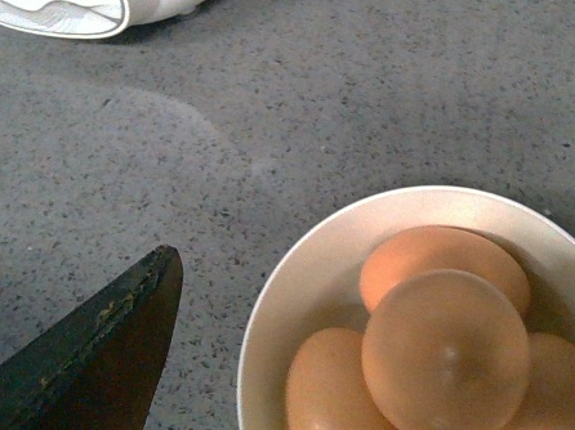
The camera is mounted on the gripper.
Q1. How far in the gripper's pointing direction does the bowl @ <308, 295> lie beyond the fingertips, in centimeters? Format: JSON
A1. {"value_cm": 5}

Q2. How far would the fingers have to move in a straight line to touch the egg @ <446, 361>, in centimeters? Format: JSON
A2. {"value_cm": 4}

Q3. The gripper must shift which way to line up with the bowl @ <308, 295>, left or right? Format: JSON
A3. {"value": "left"}

